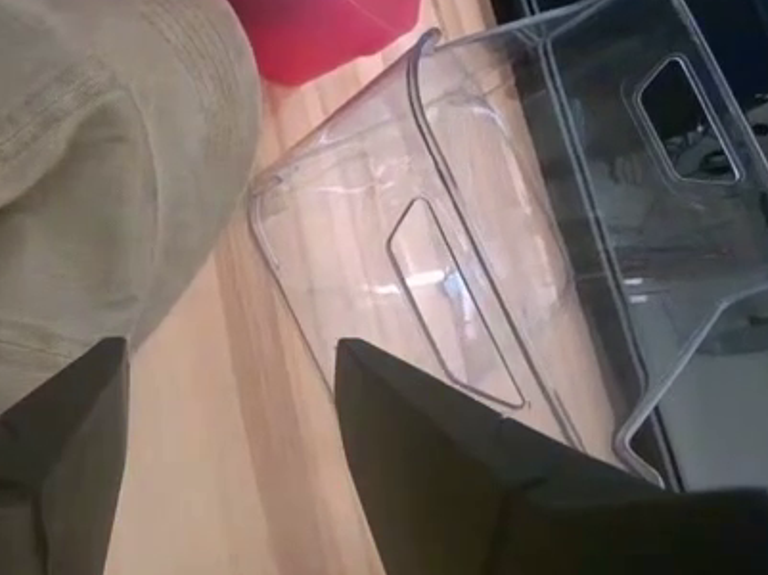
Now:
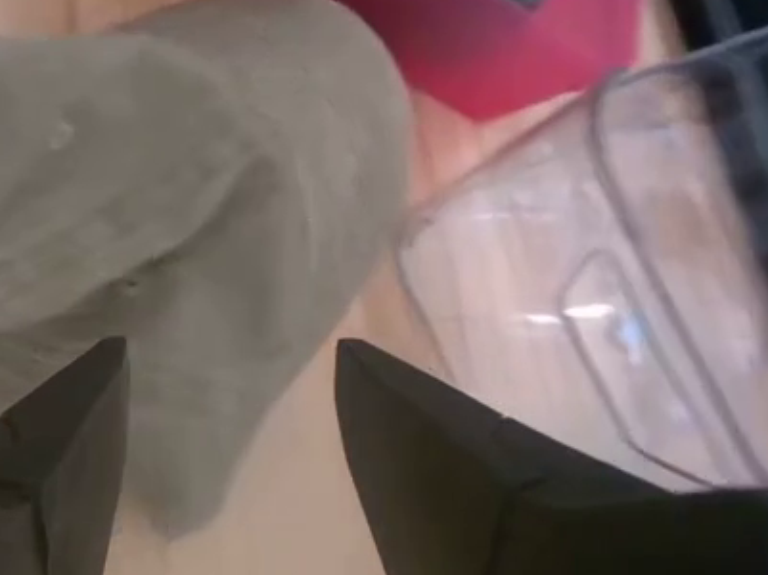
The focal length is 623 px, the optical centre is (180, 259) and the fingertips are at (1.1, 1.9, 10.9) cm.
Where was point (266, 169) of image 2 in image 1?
[109, 118]
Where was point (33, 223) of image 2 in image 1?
out of view
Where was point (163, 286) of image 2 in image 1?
[4, 241]
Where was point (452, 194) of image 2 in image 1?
[301, 152]
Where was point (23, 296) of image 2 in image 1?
out of view
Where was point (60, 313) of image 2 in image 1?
out of view
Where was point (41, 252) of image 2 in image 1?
out of view
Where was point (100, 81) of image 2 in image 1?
out of view
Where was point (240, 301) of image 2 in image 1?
[87, 256]
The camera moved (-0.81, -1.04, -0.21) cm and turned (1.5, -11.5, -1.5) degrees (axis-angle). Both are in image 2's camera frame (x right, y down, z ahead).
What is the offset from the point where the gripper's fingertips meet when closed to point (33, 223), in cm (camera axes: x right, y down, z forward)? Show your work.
In image 1: out of view, so can't triangulate
Depth by eye ≈ 16.5 cm
Right of the camera = (x - centre x) · depth / focal length = (33 - 180) · 16.5 / 623 = -3.9 cm
Down from the camera = (y - centre y) · depth / focal length = (223 - 259) · 16.5 / 623 = -1.0 cm
Offset = (right, down, depth) - fingertips = (-3.9, -1.0, 16.5) - (1.1, 1.9, 10.9) = (-5.0, -2.9, 5.6) cm
Is that point where the fingertips would close? no
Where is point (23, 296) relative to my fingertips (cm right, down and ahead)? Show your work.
In image 1: out of view, so can't triangulate
Depth by eye ≈ 16.8 cm
Right of the camera = (x - centre x) · depth / focal length = (23 - 180) · 16.8 / 623 = -4.2 cm
Down from the camera = (y - centre y) · depth / focal length = (296 - 259) · 16.8 / 623 = 1.0 cm
Offset = (right, down, depth) - fingertips = (-4.2, 1.0, 16.8) - (1.1, 1.9, 10.9) = (-5.3, -0.9, 5.9) cm
Is that point where the fingertips would close? no
